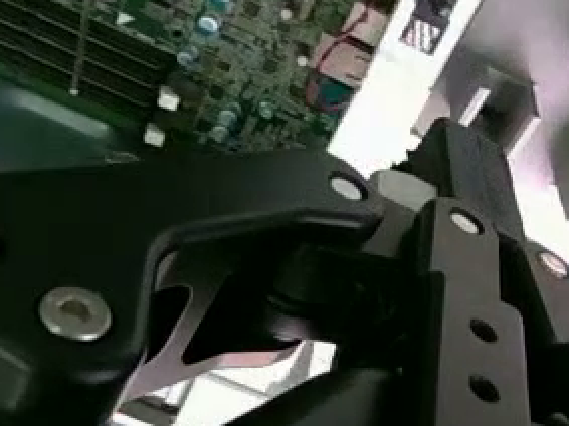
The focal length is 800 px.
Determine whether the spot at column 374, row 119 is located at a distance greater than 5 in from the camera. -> yes
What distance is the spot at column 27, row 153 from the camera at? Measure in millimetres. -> About 361 mm from the camera.
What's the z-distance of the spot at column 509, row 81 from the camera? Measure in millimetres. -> The depth is 353 mm.
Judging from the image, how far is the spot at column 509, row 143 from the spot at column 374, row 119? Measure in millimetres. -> 153 mm
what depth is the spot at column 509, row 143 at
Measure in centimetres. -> Roughly 34.0 cm from the viewpoint.
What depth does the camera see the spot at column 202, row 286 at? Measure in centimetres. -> 10.0 cm.
